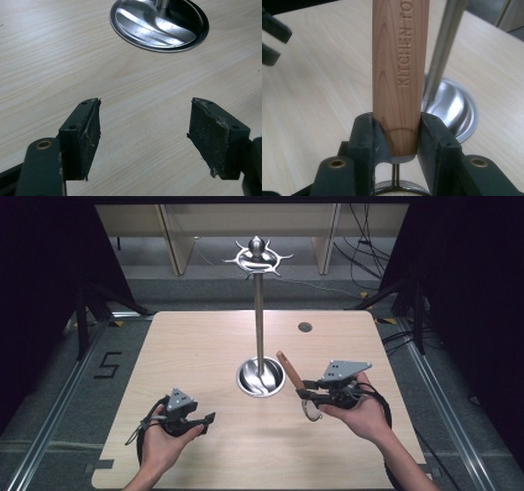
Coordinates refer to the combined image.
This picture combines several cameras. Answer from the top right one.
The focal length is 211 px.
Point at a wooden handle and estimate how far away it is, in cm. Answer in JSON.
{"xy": [400, 62], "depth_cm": 8.8}
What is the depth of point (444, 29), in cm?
20.9
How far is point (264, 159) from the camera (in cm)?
25.7
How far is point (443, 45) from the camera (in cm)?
22.1
